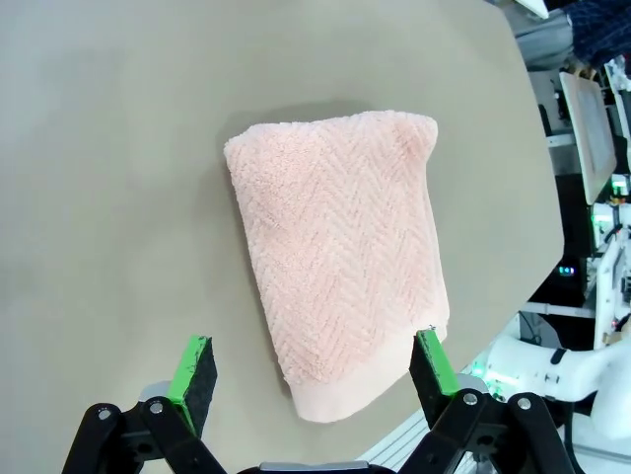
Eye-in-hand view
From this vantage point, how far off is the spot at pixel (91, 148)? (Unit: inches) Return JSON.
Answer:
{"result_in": 8.9}
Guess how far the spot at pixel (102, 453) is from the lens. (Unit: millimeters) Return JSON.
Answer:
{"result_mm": 75}
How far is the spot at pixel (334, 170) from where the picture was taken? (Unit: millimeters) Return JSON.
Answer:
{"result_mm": 261}
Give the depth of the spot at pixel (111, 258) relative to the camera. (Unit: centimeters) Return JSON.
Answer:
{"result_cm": 23.6}
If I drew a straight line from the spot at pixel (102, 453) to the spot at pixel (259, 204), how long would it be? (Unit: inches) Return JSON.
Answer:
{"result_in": 7.7}
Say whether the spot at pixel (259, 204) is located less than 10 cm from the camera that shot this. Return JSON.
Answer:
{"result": false}
